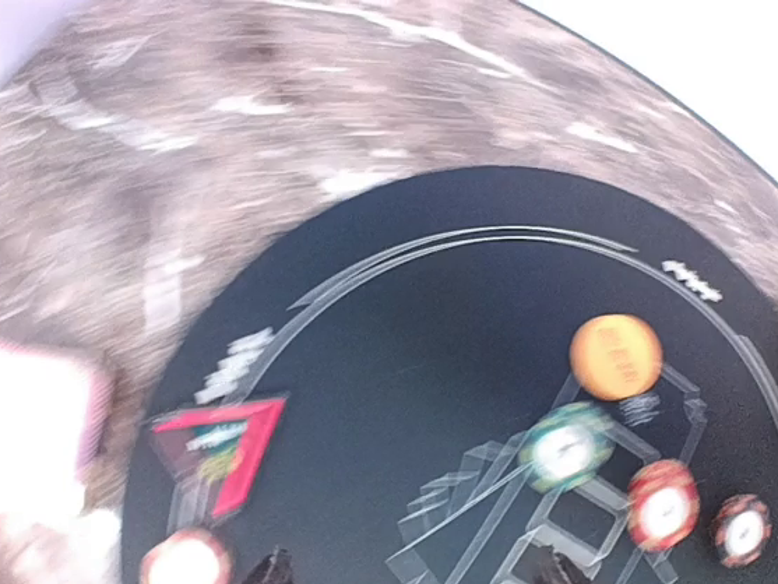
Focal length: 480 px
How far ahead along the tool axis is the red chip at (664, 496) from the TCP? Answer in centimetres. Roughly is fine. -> 11 centimeters
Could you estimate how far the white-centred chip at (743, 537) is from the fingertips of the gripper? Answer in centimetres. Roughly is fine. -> 25 centimeters
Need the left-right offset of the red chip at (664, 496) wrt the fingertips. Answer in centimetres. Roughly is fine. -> Right 14 centimeters
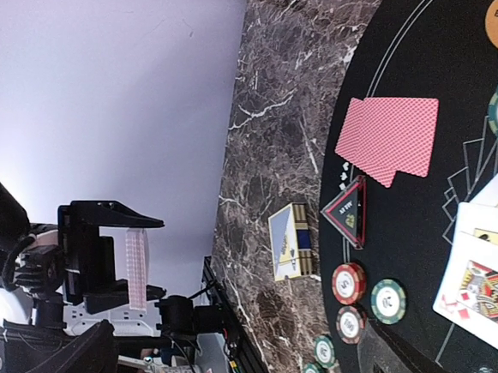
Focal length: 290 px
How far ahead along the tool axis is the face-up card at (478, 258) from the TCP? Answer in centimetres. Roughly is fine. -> 5 centimeters
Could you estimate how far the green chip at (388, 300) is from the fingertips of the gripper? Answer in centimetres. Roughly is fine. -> 18 centimeters
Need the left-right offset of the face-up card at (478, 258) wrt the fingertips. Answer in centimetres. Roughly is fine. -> Right 16 centimeters
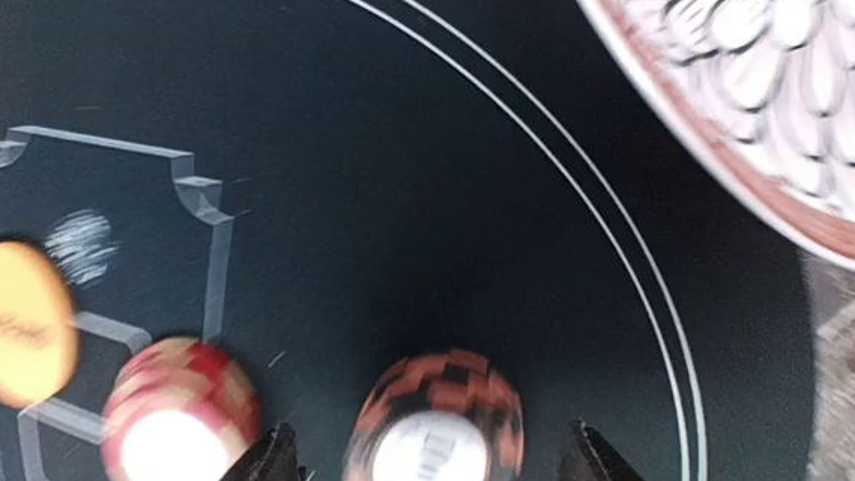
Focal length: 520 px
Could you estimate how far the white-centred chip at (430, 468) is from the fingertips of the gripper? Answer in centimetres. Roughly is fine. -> 2 centimeters
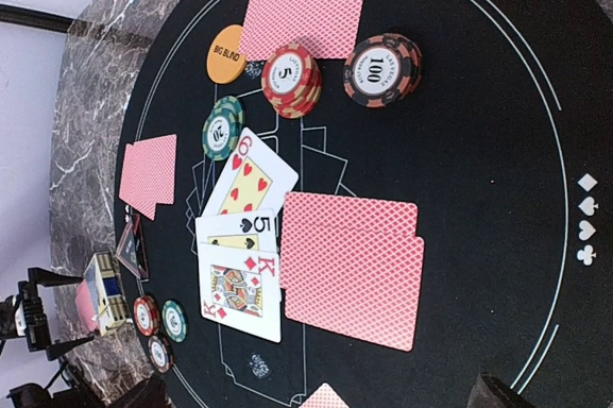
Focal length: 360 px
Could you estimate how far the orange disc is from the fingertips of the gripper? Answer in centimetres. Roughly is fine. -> 25 centimeters
